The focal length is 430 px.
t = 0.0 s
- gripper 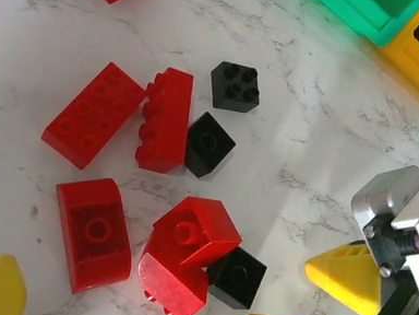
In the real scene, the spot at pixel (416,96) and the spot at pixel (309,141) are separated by 187 mm, point to point.
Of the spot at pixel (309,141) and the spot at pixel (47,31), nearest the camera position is the spot at pixel (47,31).
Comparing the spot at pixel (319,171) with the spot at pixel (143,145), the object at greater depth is the spot at pixel (319,171).
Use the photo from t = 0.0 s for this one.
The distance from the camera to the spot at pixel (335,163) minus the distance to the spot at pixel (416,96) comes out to -92 mm.
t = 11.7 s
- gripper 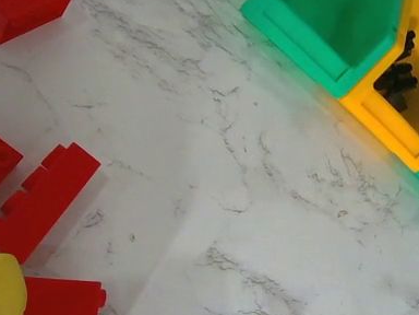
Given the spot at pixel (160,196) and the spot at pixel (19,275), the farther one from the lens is the spot at pixel (160,196).
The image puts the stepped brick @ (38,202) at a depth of 214 mm.
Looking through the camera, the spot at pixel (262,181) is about 339 mm away.
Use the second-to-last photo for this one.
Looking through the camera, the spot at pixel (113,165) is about 282 mm away.
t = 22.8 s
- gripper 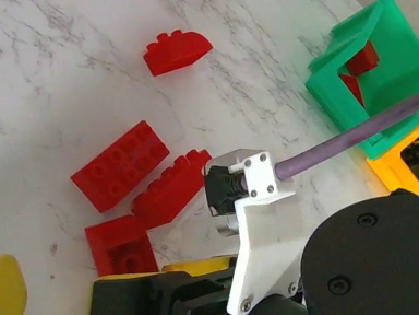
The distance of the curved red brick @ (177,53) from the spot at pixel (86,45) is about 68 mm.
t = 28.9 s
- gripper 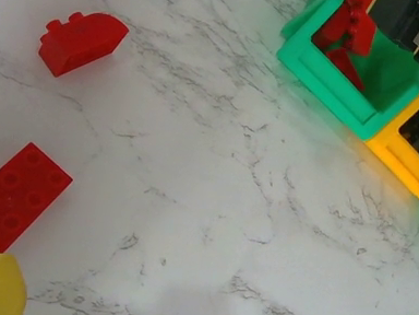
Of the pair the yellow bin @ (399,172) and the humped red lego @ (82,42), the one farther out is the yellow bin.
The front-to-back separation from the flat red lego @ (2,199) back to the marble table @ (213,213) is 91 mm.
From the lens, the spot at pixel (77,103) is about 282 mm away.
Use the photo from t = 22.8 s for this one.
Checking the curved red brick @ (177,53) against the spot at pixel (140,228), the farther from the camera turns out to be the curved red brick @ (177,53).
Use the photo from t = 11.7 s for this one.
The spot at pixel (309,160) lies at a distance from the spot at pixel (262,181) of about 61 mm.
